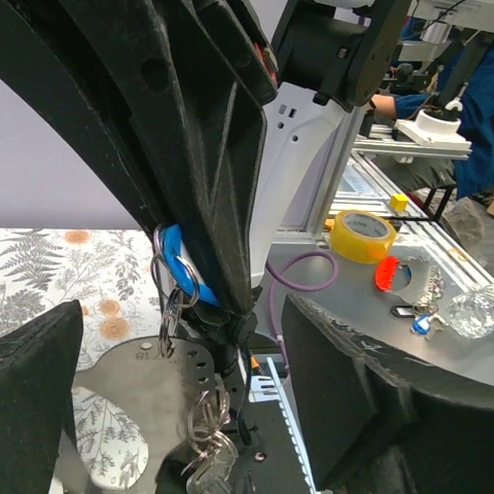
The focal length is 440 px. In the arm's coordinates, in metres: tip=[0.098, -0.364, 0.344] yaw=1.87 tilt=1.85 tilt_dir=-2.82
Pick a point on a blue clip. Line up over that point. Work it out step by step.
Blue clip: at (171, 236)
Going straight down, the gripper lands at: (180, 307)
Offset right in the picture ≈ -0.005 m
Offset up in the picture ≈ -0.003 m
Picture right, in the arm's axes = (cos(yaw), sin(yaw)) = (cos(1.87), sin(1.87)) = (-0.295, 0.956)
Picture up, in the arm's axes = (-sin(yaw), cos(yaw)) = (-0.956, -0.295)
Move = offset right × picture right + offset up × picture up = -0.005 × (-0.295, 0.956) + (-0.003) × (-0.956, -0.295) = (0.004, -0.004) m
Target = tip + move = (0.098, -0.364) + (0.004, -0.004) = (0.102, -0.368) m
Distance to move = √(0.004² + (-0.004)²) = 0.006 m
Lined up to begin with (within 0.02 m)? 0.006 < 0.02, so yes
